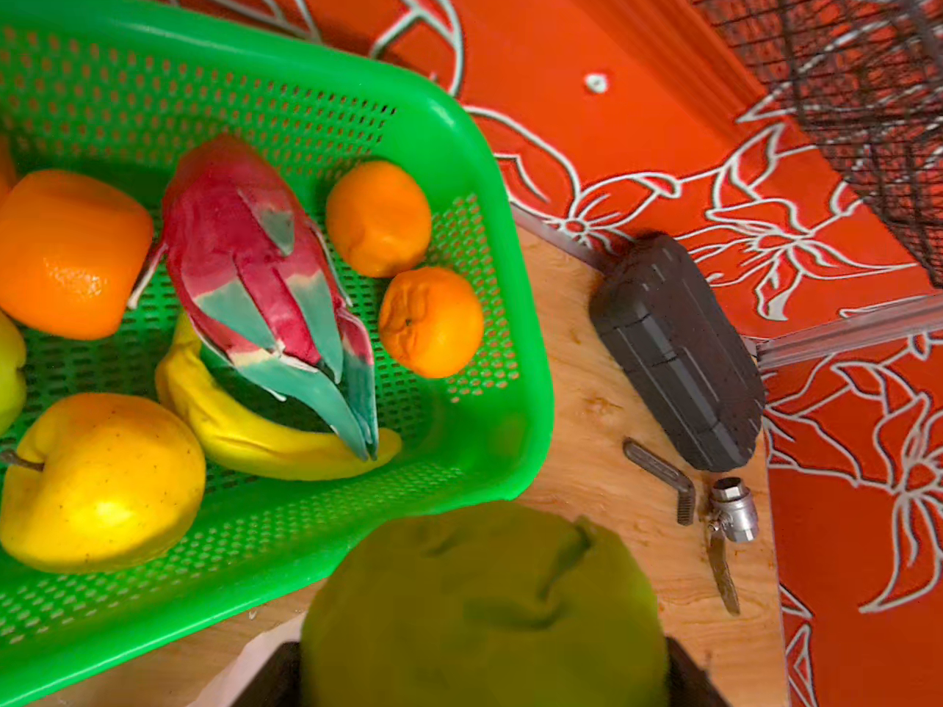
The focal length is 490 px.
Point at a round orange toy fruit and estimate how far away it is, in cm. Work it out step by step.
Position in the image: (69, 234)
Opposite edges: (32, 327), (91, 178)
Apparent size = √((91 − 32)² + (327 − 178)²) = 160 px
Real size ≈ 7.1 cm
Distance from the camera = focal length × real size / apparent size = 490 × 7.1 / 160 = 21.7 cm
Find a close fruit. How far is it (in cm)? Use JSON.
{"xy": [103, 479], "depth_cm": 20.2}
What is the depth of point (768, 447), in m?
0.80
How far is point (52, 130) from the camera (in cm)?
25.6
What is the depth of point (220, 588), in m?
0.21
